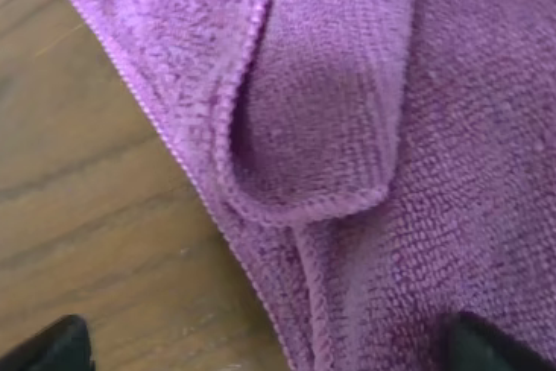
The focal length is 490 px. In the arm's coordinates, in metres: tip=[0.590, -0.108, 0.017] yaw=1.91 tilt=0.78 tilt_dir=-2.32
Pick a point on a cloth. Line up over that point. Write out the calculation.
Cloth: pixel (348, 38)
Spot straight below the gripper: (291, 345)
Gap right in the picture ~ 0.021 m
Gap up in the picture ~ 0.059 m
Picture right, in the arm's axes = (cos(yaw), sin(yaw)) = (cos(1.91), sin(1.91)) = (-0.333, 0.943)
Picture up, in the arm's axes = (-sin(yaw), cos(yaw)) = (-0.943, -0.333)
Move = gap right * picture right + gap up * picture up = 0.021 * (-0.333, 0.943) + 0.059 * (-0.943, -0.333) = (-0.063, 0.000) m
Goal = tip + move = (0.590, -0.108) + (-0.063, 0.000) = (0.527, -0.108) m
Distance to move = sqrt((-0.063)**2 + 0.000**2) = 0.063 m
Lined up already (within 0.02 m)? 0.063 >= 0.02, so no
